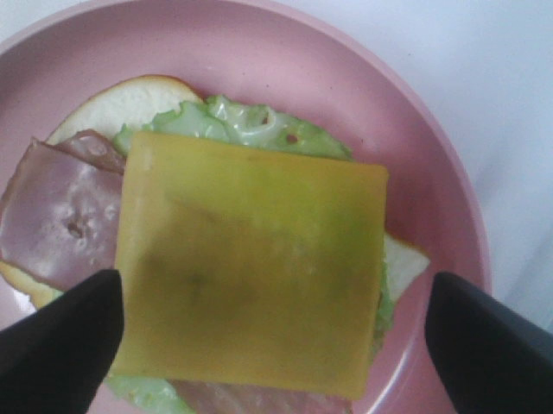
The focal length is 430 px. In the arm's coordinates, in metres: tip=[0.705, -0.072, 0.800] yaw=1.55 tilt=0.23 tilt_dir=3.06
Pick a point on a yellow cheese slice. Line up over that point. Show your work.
Yellow cheese slice: pixel (248, 262)
Where the gripper would land: (275, 282)
Error right in the image: about -0.009 m
Error up in the image: about 0.007 m
Image right, in the arm's axes = (cos(yaw), sin(yaw)) = (cos(1.55), sin(1.55)) = (0.021, 1.000)
Image up, in the arm's axes = (-sin(yaw), cos(yaw)) = (-1.000, 0.021)
Move = error right * image right + error up * image up = -0.009 * (0.021, 1.000) + 0.007 * (-1.000, 0.021) = (-0.007, -0.009) m
Goal = tip + move = (0.705, -0.072) + (-0.007, -0.009) = (0.698, -0.081) m
Distance to move = sqrt((-0.007)^2 + (-0.009)^2) = 0.011 m
Already lined up (within 0.02 m)? 0.011 < 0.02, so yes
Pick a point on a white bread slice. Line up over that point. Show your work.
White bread slice: pixel (131, 103)
Where the gripper would land: (275, 282)
Error right in the image: about -0.049 m
Error up in the image: about 0.057 m
Image right, in the arm's axes = (cos(yaw), sin(yaw)) = (cos(1.55), sin(1.55)) = (0.021, 1.000)
Image up, in the arm's axes = (-sin(yaw), cos(yaw)) = (-1.000, 0.021)
Move = error right * image right + error up * image up = -0.049 * (0.021, 1.000) + 0.057 * (-1.000, 0.021) = (-0.058, -0.048) m
Goal = tip + move = (0.705, -0.072) + (-0.058, -0.048) = (0.647, -0.120) m
Distance to move = sqrt((-0.058)^2 + (-0.048)^2) = 0.075 m
Already lined up (within 0.02 m)? 0.075 >= 0.02, so no
